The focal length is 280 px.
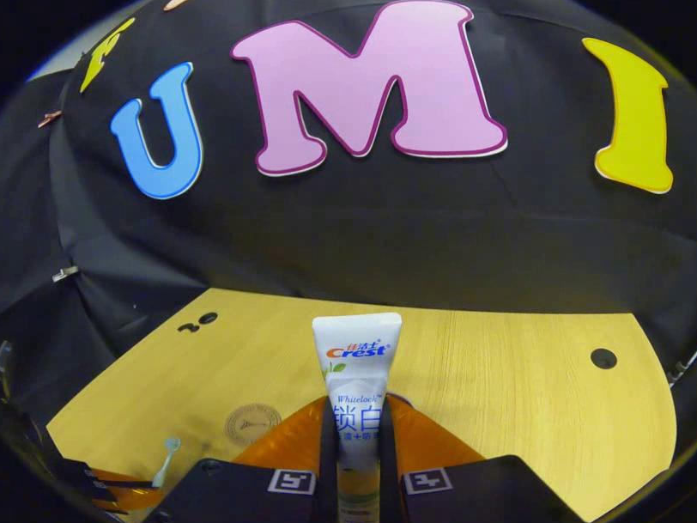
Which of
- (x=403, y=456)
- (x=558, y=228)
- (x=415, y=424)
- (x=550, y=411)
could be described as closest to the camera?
(x=403, y=456)

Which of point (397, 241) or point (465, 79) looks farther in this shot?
point (397, 241)

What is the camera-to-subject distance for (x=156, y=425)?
0.30 meters

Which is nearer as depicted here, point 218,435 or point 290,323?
point 218,435

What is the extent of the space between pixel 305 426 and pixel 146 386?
53.7 cm

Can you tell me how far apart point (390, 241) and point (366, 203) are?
8.2 cm

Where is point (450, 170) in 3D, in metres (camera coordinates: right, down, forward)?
(0.137, -0.141, 0.338)

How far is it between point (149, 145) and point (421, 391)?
0.72 meters

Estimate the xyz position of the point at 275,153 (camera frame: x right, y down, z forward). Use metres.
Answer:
(-0.111, -0.189, 0.384)

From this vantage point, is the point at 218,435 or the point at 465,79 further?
the point at 218,435

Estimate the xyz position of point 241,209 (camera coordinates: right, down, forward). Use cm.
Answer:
(-20.2, -11.2, 48.7)

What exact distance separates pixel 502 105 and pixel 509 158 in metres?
0.09

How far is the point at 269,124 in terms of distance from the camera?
356mm

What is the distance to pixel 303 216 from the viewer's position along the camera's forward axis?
1.511 ft

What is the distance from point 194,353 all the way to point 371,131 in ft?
1.90

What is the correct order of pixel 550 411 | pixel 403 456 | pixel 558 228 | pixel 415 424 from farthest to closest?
1. pixel 558 228
2. pixel 550 411
3. pixel 415 424
4. pixel 403 456

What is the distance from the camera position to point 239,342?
0.52 metres

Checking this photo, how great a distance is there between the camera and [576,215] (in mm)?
304

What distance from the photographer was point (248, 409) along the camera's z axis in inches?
13.65

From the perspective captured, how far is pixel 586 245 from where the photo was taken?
32.1cm

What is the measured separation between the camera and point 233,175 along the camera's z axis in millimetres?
436

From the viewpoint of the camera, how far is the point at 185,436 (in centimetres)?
28.5

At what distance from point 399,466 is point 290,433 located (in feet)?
0.16
